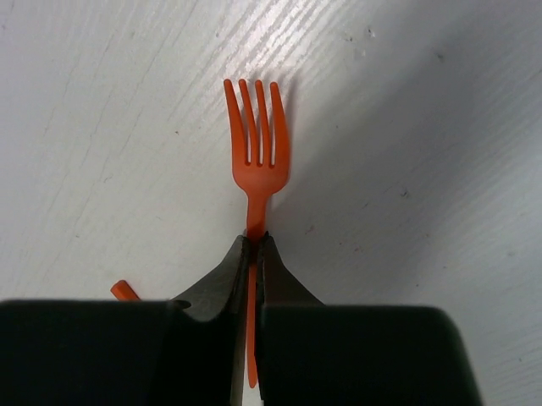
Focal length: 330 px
Operator: What distance is the surface at (130, 226) from the camera at?
Options: 16.3 centimeters | 8.2 centimeters
Robot: 16.3 centimeters
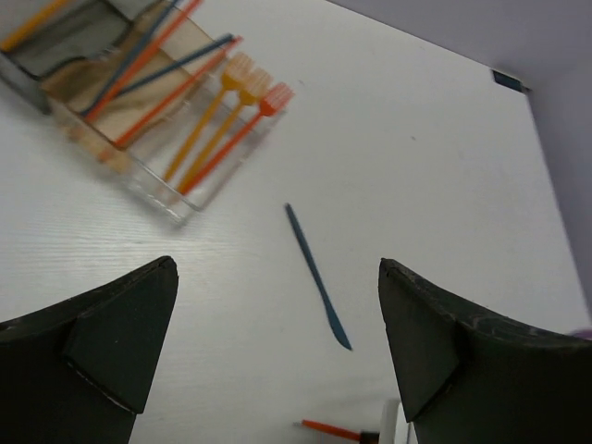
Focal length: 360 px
Operator: What distance is the surface at (59, 275) from the camera at?
Options: 10.3 centimeters | 31.3 centimeters | 54.5 centimeters | 18.0 centimeters
Robot: 31.3 centimeters
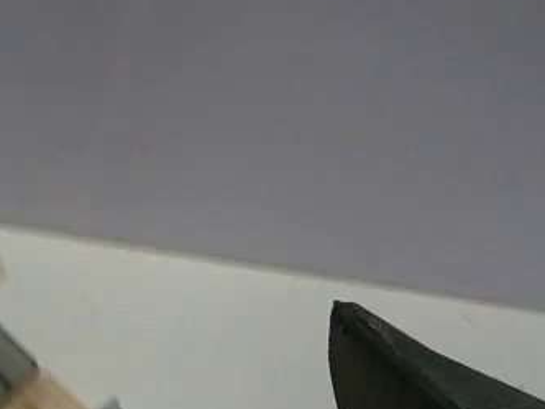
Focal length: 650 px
Operator: What distance is the surface at (376, 224) from the camera at?
Options: 42.4 centimeters | 63.3 centimeters
Robot: 63.3 centimeters
